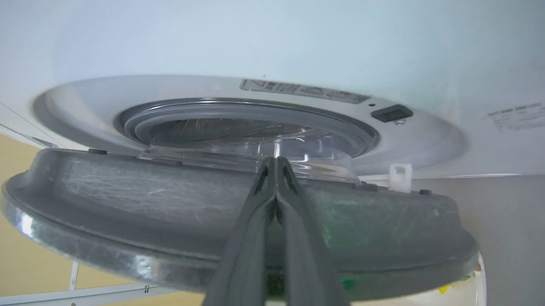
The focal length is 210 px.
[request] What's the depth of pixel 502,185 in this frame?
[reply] 0.418 m
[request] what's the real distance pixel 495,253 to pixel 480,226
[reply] 0.058 m
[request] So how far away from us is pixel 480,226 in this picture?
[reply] 0.435 m
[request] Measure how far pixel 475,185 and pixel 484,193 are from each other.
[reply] 0.021 m
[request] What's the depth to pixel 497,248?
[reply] 0.406 m
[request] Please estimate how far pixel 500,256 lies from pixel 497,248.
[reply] 0.015 m
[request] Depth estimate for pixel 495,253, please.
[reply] 0.408 m
